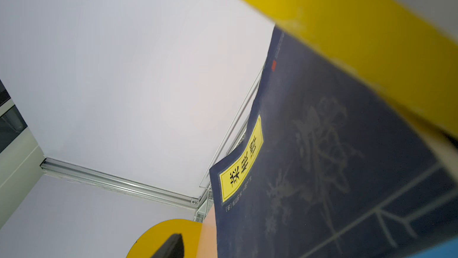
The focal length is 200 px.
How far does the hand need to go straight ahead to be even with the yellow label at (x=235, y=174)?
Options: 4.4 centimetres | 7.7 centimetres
7.7 centimetres
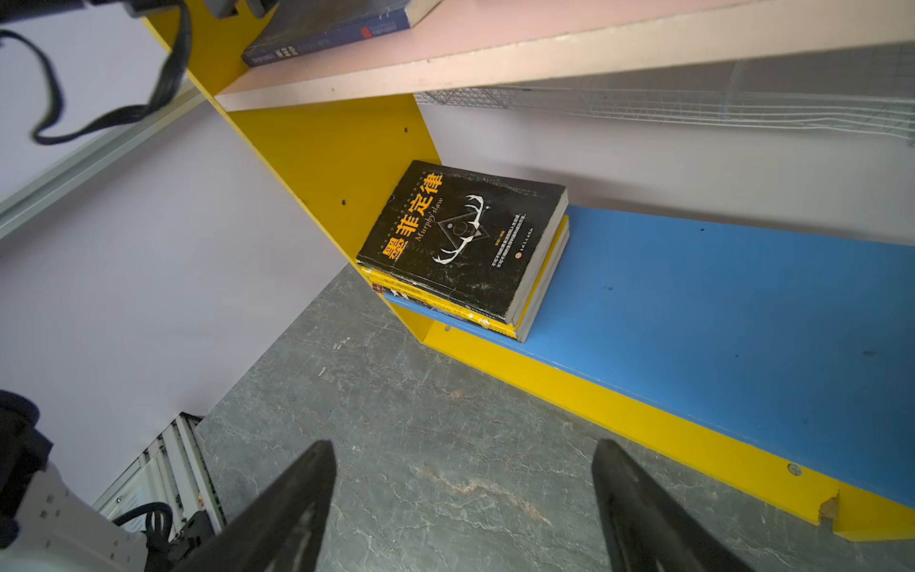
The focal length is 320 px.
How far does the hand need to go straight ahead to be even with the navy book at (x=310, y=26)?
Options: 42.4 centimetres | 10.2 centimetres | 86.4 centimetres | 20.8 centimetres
20.8 centimetres
